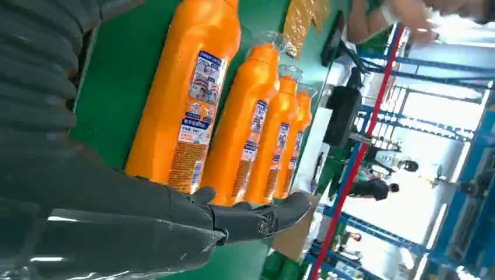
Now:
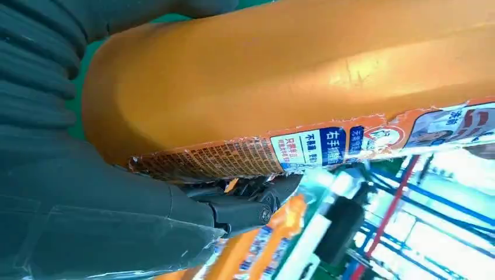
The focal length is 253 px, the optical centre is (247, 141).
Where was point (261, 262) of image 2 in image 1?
[287, 153]
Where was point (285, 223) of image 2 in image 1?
[297, 119]
